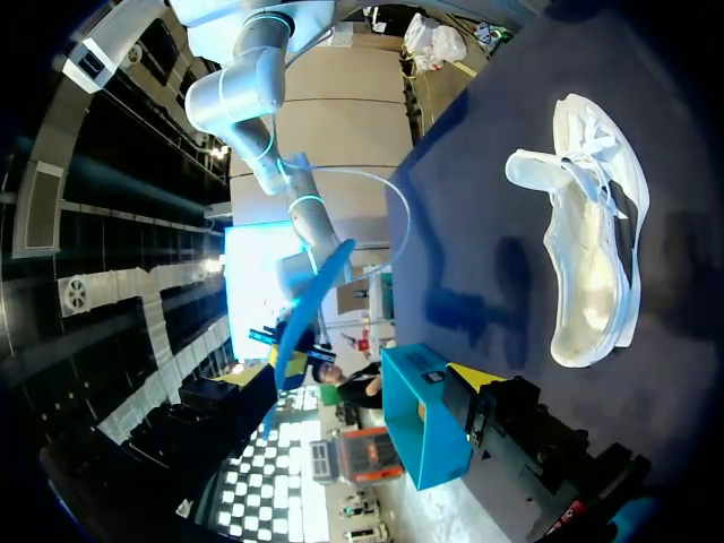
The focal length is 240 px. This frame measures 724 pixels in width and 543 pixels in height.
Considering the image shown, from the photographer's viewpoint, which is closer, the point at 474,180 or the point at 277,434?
the point at 474,180

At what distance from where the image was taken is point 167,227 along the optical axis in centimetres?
379.5

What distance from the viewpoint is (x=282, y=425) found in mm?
5888

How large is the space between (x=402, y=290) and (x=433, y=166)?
506 mm

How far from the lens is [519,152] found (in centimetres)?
11.9

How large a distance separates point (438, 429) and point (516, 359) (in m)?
0.214

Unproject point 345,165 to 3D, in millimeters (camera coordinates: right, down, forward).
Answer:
(-136, -1051, 2086)

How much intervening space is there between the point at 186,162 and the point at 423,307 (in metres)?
5.956

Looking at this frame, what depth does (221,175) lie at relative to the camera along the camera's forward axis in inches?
215.50

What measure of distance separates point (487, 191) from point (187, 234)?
236.86 inches

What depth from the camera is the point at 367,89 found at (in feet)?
6.529

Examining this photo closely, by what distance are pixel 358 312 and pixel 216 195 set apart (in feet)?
19.219

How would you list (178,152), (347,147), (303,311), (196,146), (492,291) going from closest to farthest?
(303,311) < (492,291) < (347,147) < (178,152) < (196,146)

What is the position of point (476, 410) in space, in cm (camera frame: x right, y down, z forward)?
(4.2, 4.7, 6.8)

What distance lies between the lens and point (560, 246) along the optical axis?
0.531ft

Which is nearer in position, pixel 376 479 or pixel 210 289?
pixel 376 479

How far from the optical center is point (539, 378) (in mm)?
273

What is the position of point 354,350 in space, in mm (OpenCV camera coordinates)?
(-47, 644, 2046)

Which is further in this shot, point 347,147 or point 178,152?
point 178,152

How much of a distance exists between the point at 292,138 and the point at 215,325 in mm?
5986

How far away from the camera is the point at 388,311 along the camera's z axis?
6.587 feet

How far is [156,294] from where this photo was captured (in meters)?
3.584

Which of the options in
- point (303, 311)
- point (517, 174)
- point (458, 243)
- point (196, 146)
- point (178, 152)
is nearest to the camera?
point (517, 174)
